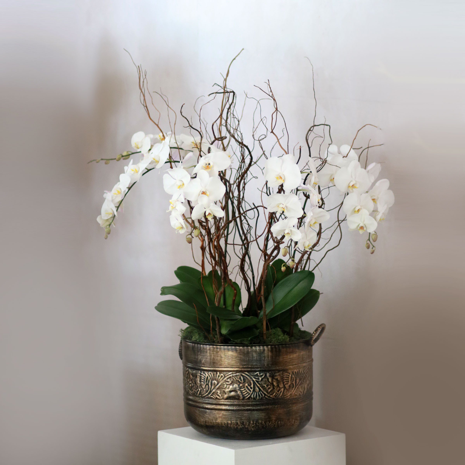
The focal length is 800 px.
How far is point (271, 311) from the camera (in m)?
1.89
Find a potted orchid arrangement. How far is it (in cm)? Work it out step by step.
Pixel: (248, 244)
Opposite edges: (229, 68), (254, 436)
Size in pixels = √((254 − 229)² + (436 − 68)²) = 369 px
Physical size ≈ 88.3 cm
Distance = focal length × physical size / size in pixels = 800 × 88.3 / 369 = 191.4 cm
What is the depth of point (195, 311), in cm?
190.1
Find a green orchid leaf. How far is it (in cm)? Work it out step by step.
Pixel: (183, 313)
Opposite edges: (157, 303), (209, 323)
Size in pixels = √((209 − 157)² + (323 − 303)²) = 56 px
Physical size ≈ 13.3 cm
Distance = focal length × physical size / size in pixels = 800 × 13.3 / 56 = 190.0 cm
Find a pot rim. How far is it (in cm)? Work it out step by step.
Pixel: (251, 345)
Opposite edges: (181, 341), (310, 343)
Size in pixels = √((310 − 181)² + (343 − 341)²) = 129 px
Physical size ≈ 30.9 cm
Distance = focal length × physical size / size in pixels = 800 × 30.9 / 129 = 191.6 cm
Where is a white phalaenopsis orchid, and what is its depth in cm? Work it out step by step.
Pixel: (204, 187)
Opposite edges: (184, 189), (225, 187)
Size in pixels = √((225 − 184)² + (189 − 187)²) = 41 px
Physical size ≈ 9.2 cm
Distance = focal length × physical size / size in pixels = 800 × 9.2 / 41 = 179.5 cm
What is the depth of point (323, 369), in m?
2.18
